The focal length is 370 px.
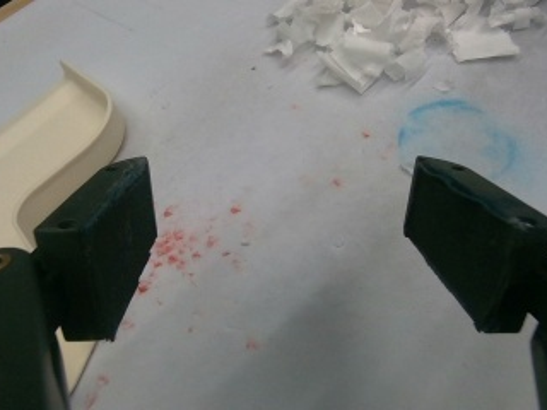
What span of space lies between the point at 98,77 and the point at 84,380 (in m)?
0.20

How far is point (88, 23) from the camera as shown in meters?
0.30

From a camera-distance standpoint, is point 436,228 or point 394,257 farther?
point 394,257

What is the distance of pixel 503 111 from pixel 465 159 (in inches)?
1.25

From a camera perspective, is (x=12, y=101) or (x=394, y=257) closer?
(x=394, y=257)

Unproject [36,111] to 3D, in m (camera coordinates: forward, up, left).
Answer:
(0.234, 0.060, 0.153)

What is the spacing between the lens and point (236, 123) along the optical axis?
19.6 cm

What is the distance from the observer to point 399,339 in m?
0.12

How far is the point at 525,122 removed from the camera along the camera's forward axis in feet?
0.53

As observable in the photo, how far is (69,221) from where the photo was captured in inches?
2.87

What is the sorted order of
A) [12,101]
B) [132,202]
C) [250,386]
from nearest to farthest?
[132,202] < [250,386] < [12,101]

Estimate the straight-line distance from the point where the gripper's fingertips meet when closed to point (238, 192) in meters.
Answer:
0.07

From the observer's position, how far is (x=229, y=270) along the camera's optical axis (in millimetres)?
150

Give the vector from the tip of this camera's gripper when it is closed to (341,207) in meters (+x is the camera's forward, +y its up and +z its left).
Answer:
(0.048, -0.006, -0.027)

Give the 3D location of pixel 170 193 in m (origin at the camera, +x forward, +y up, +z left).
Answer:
(0.179, 0.005, 0.050)

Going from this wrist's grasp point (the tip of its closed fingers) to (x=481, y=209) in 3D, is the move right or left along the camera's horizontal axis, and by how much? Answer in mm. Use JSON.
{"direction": "right", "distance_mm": 43}

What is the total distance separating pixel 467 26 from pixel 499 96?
5.3 centimetres

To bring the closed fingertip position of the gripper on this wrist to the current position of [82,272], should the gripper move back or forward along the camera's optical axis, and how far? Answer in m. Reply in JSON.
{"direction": "back", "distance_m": 0.036}

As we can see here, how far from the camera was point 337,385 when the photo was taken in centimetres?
12.1

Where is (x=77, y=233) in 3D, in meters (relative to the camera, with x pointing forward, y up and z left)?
(0.069, -0.005, 0.037)

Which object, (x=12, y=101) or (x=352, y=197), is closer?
(x=352, y=197)

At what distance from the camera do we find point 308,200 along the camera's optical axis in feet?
0.53

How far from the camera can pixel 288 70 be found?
21.0 cm

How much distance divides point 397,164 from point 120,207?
11.9cm

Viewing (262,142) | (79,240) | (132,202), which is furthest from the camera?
(262,142)

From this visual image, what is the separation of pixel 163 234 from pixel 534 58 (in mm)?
192

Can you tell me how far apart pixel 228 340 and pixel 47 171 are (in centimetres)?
14.7
